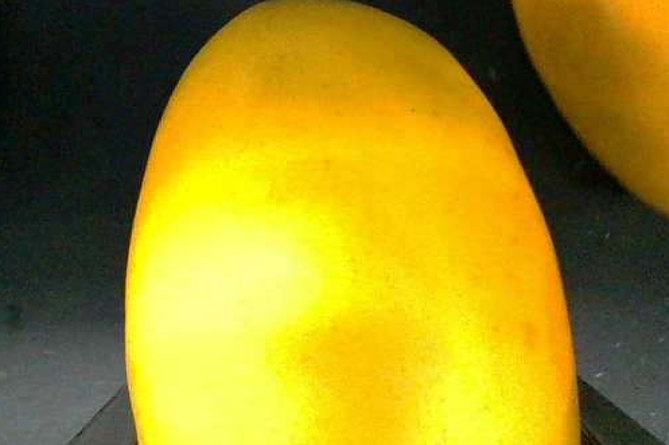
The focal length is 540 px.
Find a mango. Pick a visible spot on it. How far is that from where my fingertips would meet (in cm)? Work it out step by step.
Where the fingertips would meet: at (350, 340), depth ≈ 10.0 cm
Mango: at (349, 269), depth ≈ 6.0 cm
Ahead = object depth - fingertip depth = 6.0 - 10.0 = -4.0 cm
Right of the fingertips ≈ -0.3 cm
Down from the fingertips ≈ -1.7 cm
Distance = √(ahead² + right² + down²) = √((-4.0)² + (-0.3)² + (-1.7)²) = 4.4 cm
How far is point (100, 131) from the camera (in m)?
0.189
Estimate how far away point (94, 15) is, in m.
0.197
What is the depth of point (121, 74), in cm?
19.2
